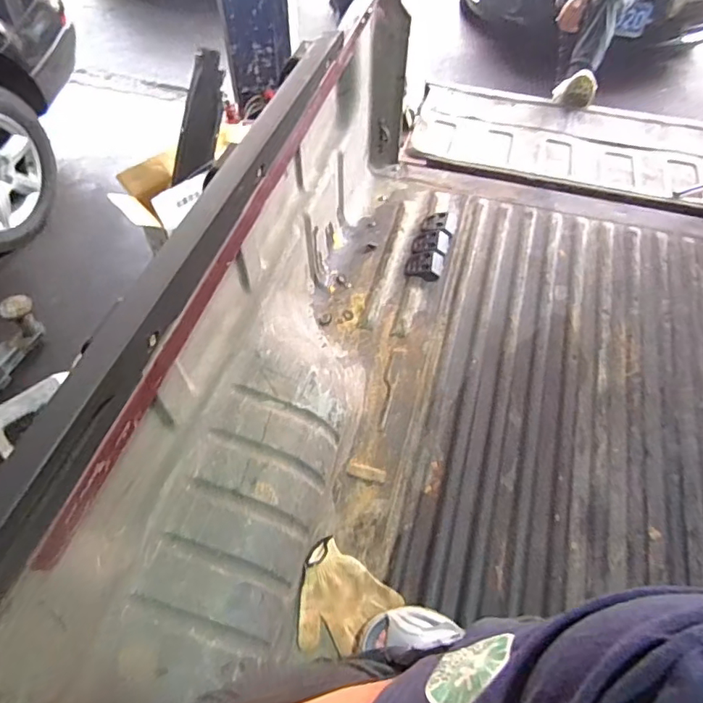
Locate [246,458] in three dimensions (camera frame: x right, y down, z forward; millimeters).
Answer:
(-176, 180, 856)

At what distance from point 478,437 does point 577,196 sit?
0.890 m

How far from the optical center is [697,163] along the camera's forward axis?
1.727 m

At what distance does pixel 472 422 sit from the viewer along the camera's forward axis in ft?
3.700

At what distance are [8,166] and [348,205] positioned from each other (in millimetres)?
1807

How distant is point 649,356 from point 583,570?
0.557 meters

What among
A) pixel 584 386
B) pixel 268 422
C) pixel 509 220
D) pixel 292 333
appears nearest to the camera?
pixel 268 422

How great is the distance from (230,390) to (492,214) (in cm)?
99.7

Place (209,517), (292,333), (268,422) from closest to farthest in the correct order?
(209,517), (268,422), (292,333)

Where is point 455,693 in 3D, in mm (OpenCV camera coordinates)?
(54, 178, 266)

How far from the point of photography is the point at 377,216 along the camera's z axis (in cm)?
150.3

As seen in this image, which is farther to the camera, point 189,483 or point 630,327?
point 630,327

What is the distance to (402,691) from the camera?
30.3 cm

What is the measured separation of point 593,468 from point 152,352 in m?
0.914

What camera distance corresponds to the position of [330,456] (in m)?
0.946

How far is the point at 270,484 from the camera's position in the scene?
83.8 cm

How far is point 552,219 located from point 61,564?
1.445 metres

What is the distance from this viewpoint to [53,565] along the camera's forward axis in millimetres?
548

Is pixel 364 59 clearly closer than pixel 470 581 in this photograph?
No

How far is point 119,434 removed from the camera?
23.99 inches

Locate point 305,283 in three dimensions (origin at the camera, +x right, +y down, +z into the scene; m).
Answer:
(-0.113, -0.166, 1.250)

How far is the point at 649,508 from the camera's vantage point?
3.387ft

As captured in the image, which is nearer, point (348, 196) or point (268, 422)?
point (268, 422)
